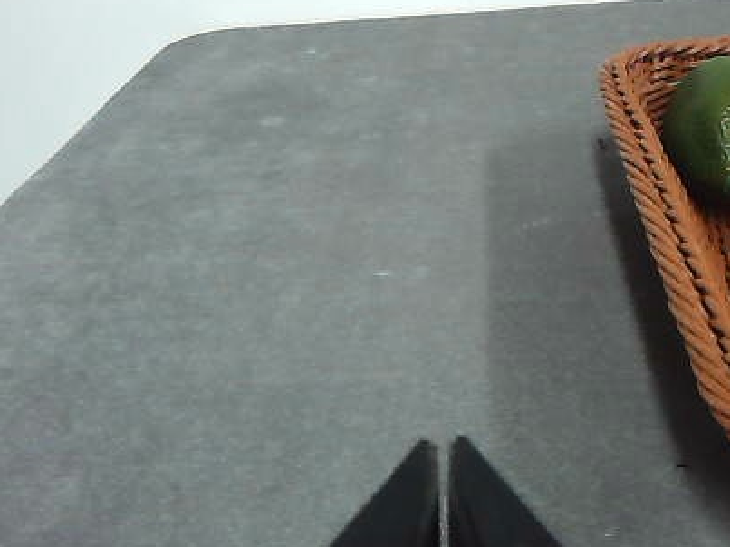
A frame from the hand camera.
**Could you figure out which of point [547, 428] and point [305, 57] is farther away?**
point [305, 57]

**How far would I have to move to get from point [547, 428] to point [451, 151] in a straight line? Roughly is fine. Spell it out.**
two hundred thirty-three millimetres

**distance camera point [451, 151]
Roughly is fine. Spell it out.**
four hundred seventy-seven millimetres

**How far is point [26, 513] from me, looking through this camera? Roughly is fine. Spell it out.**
two hundred eighty-six millimetres

